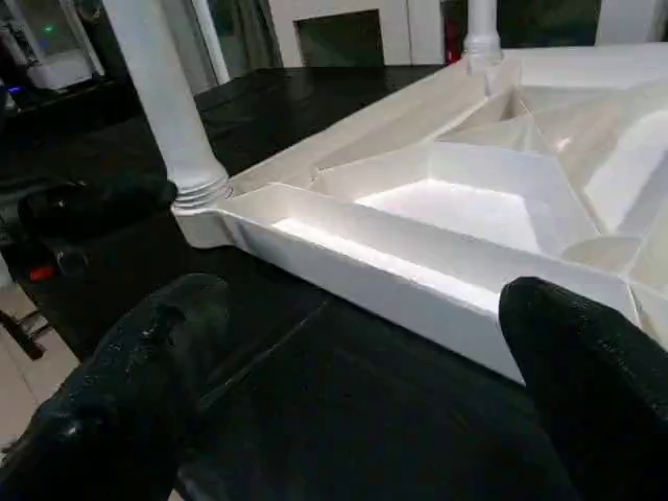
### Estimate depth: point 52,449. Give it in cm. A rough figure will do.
~5cm

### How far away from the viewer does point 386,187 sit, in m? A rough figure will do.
~0.38m

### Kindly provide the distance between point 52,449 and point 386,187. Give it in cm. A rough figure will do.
~35cm

